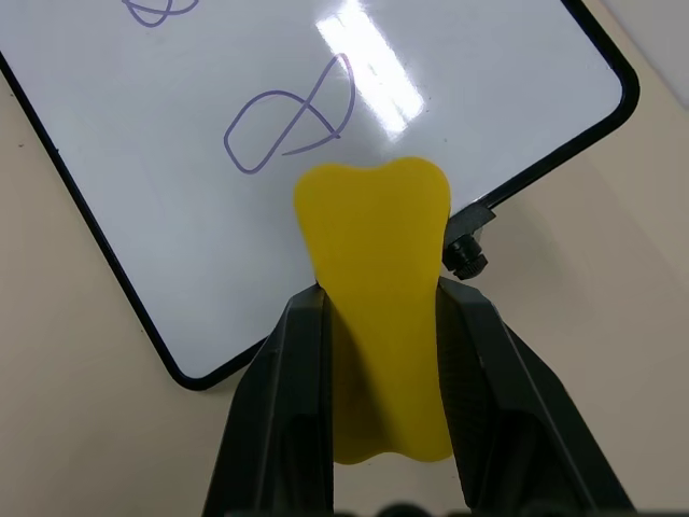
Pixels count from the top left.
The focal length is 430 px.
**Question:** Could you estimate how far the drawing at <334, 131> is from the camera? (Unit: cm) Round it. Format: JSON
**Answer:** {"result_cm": 16}

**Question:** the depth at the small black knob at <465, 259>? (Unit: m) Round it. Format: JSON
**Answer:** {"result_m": 0.15}

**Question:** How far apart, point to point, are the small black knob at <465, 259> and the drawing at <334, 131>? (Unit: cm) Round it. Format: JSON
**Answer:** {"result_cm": 7}

